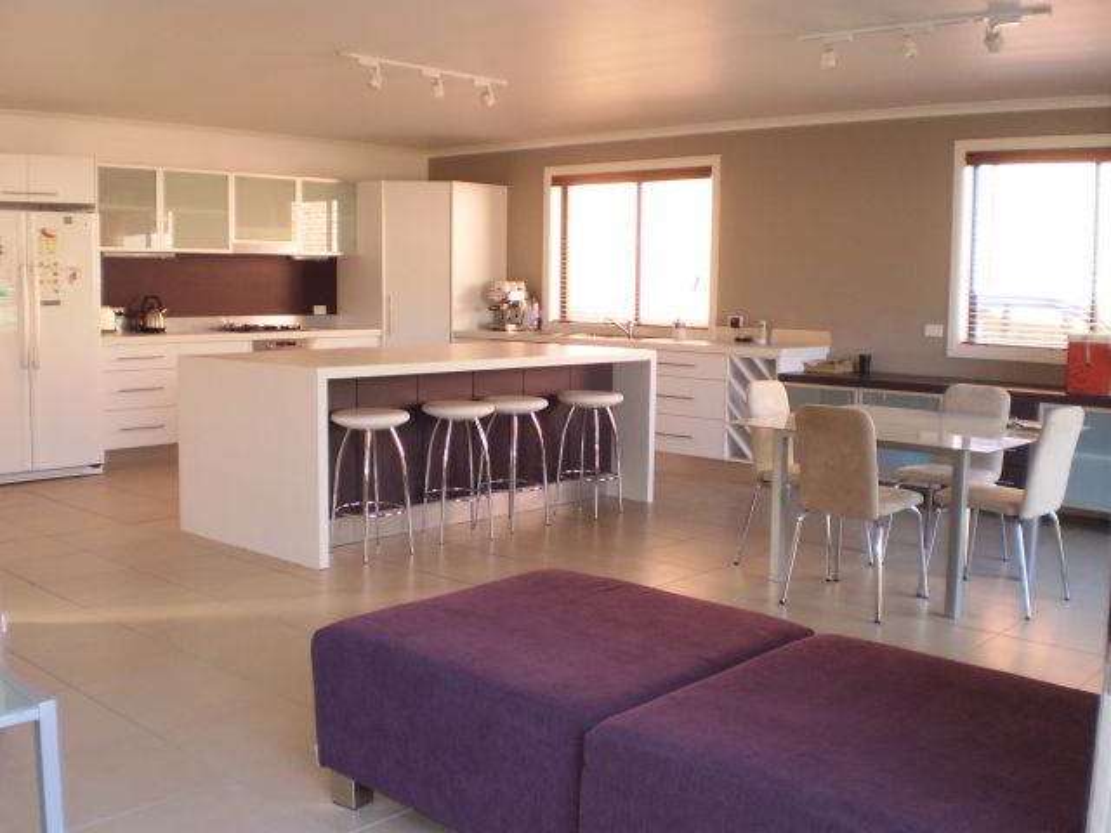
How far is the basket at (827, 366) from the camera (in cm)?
748.4
